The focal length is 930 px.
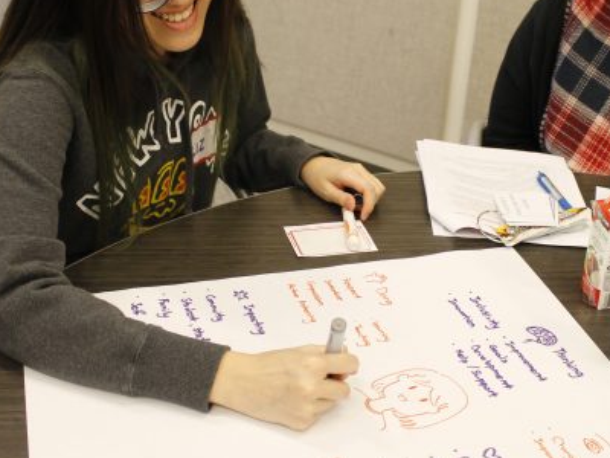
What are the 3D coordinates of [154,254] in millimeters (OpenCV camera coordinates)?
(-178, 30, 1119)

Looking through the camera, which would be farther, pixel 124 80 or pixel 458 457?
pixel 124 80

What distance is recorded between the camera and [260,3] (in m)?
2.97

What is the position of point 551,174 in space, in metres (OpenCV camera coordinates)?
(0.37, -0.08, 1.37)

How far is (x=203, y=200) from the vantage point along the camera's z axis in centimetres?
147

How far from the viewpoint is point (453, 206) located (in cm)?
126

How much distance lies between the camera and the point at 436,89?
279 cm

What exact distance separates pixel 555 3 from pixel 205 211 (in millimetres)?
901

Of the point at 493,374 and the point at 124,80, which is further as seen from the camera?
the point at 124,80

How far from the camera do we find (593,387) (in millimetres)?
930

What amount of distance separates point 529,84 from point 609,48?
177mm

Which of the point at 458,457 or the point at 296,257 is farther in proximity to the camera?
the point at 296,257

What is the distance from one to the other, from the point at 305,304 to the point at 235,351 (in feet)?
0.49

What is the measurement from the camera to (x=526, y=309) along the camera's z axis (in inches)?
41.5

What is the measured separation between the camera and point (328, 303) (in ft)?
3.42

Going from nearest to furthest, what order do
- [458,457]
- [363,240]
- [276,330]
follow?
1. [458,457]
2. [276,330]
3. [363,240]

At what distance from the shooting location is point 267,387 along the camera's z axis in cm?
86

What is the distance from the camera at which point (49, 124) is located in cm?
108

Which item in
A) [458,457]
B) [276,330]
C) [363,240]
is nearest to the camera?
[458,457]

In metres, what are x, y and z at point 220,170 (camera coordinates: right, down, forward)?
(-0.13, -0.09, 1.48)

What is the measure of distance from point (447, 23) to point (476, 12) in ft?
0.32

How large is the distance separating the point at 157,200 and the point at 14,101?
30 centimetres

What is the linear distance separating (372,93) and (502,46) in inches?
18.7
